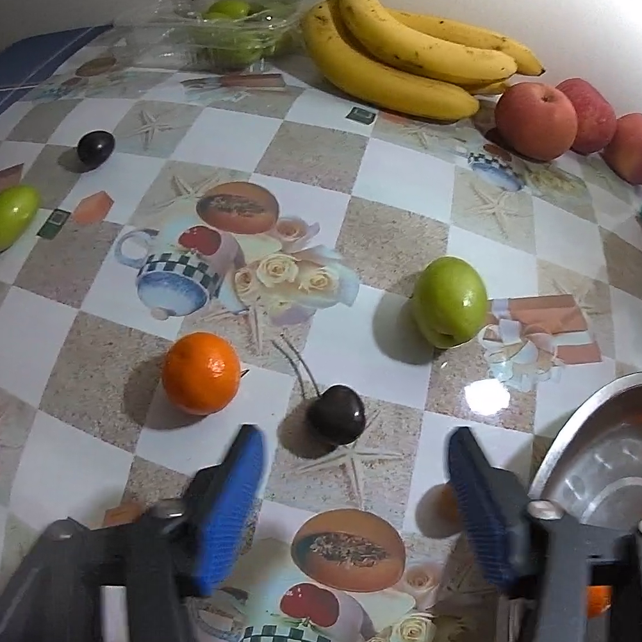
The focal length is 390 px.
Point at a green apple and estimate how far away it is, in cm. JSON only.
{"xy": [448, 302], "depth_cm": 18.5}
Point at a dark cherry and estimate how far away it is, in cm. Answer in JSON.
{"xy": [337, 423], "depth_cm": 16.9}
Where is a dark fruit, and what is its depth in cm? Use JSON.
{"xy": [97, 148], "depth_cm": 21.5}
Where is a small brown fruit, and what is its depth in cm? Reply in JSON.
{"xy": [439, 507], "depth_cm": 17.6}
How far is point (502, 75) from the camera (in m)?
0.263
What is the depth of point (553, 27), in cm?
28.3
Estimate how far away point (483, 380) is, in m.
0.208
